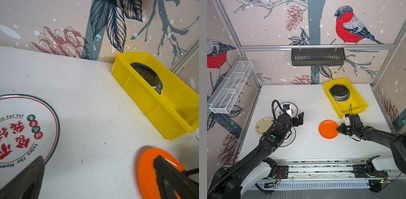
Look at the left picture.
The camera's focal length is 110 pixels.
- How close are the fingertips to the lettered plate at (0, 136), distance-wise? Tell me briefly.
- The lettered plate at (0, 136) is 10.0in away.
